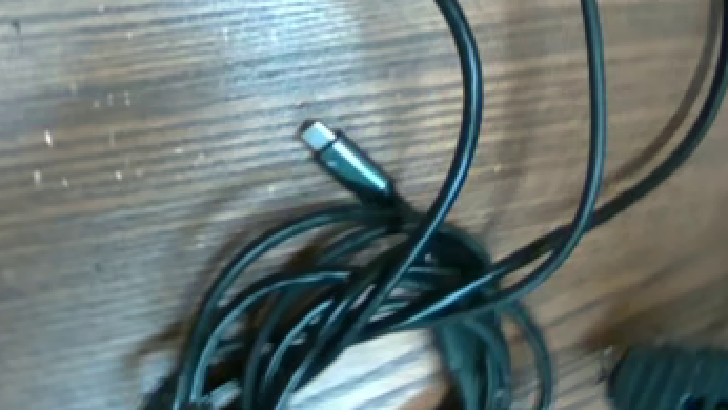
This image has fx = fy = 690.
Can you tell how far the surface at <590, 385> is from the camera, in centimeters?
24.3 centimeters
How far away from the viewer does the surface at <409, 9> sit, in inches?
7.7 inches
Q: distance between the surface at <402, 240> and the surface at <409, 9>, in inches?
2.6 inches
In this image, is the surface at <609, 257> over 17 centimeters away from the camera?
yes
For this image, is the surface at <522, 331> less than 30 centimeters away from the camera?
yes
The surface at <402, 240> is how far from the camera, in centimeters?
20.3 centimeters
